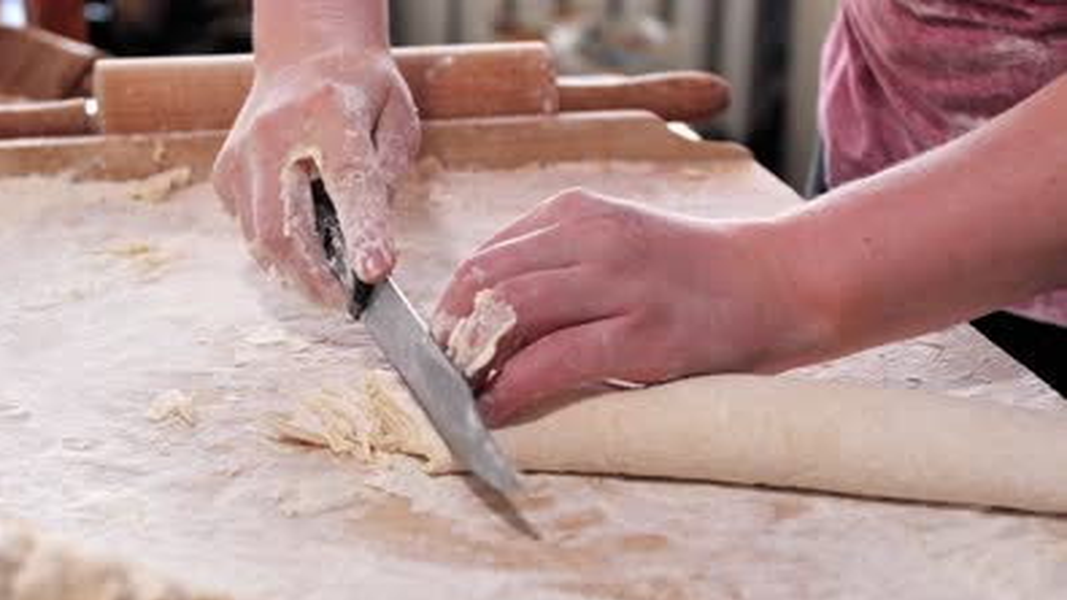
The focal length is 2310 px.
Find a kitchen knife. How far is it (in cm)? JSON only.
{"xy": [417, 358], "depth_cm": 94.3}
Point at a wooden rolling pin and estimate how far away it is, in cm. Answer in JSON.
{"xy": [228, 93], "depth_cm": 126.8}
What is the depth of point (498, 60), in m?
1.30
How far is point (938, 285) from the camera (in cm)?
93.9
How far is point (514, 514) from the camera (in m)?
0.89
